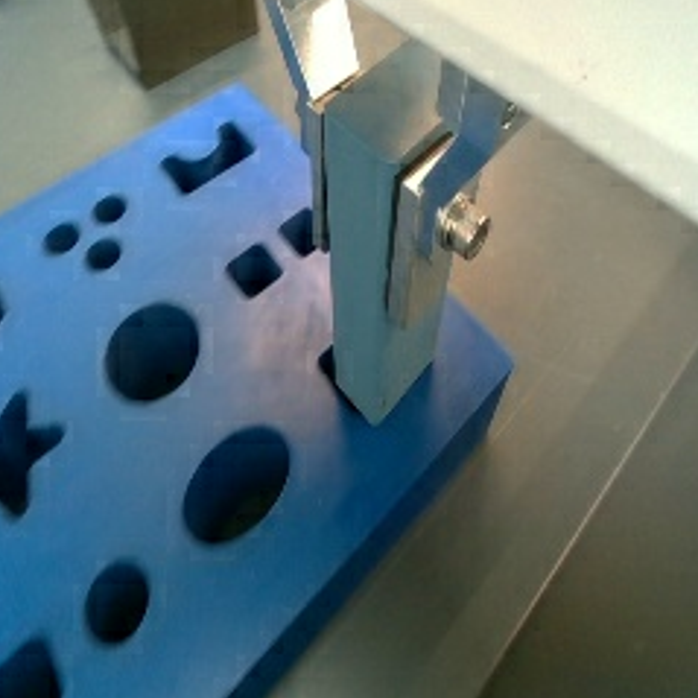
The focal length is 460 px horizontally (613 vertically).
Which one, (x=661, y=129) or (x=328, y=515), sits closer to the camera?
(x=661, y=129)

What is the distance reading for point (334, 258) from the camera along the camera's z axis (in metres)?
0.157

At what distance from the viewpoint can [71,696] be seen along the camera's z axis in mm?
145

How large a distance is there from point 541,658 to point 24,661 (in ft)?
0.660

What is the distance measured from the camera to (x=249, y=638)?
15.4cm

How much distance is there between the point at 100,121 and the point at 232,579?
0.333m

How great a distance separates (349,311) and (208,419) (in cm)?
7.3

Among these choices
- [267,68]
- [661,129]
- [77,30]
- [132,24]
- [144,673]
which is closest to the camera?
[661,129]

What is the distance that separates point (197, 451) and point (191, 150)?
0.504ft

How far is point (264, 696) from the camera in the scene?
0.184 meters

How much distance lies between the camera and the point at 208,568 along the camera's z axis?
0.165 metres

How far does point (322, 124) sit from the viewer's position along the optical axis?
13.0cm

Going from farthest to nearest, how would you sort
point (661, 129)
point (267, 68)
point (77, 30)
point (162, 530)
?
point (77, 30) > point (267, 68) > point (162, 530) > point (661, 129)

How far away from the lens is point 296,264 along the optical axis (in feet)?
0.764

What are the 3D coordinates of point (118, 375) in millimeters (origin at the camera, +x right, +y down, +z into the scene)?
(-110, 9, 215)

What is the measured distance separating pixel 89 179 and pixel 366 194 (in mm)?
206

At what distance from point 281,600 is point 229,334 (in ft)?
0.309

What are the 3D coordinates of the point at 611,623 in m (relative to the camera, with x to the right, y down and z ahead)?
(0.118, 0.093, 0.204)

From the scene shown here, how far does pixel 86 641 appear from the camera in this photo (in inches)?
6.02

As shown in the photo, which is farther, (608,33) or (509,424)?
(509,424)

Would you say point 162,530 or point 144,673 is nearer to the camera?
point 144,673

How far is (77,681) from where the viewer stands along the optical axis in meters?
0.147

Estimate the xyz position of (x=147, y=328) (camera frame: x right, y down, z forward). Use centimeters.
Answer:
(-10.0, -0.8, 22.6)
